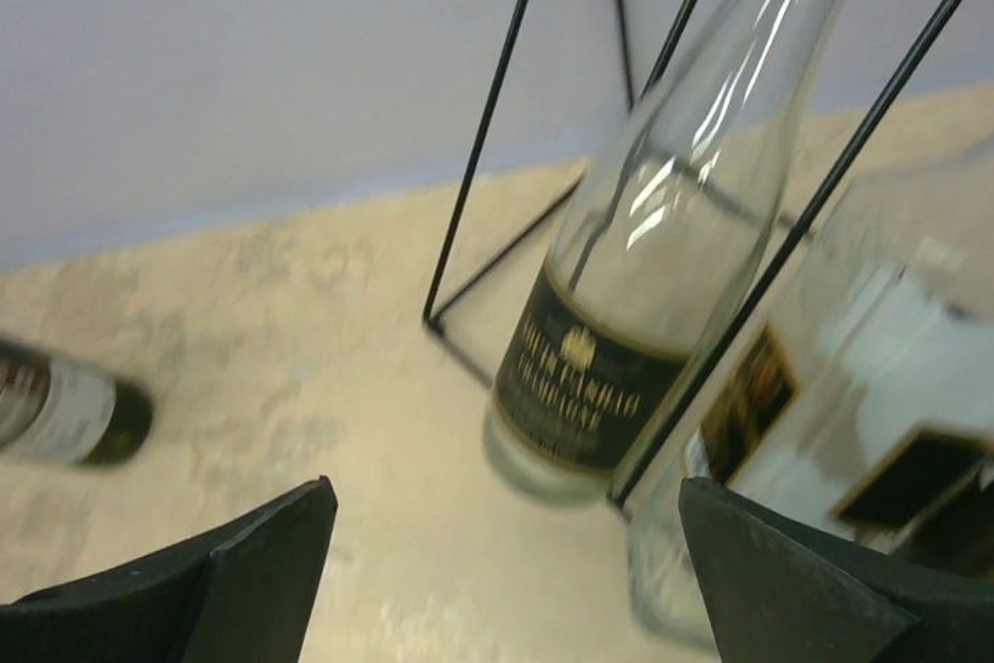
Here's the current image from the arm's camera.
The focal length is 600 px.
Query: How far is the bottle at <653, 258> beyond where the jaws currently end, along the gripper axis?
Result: 10.2 centimetres
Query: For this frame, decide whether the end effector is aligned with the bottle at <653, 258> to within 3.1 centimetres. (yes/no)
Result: no
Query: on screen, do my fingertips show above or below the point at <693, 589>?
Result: above
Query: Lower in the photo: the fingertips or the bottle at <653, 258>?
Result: the fingertips
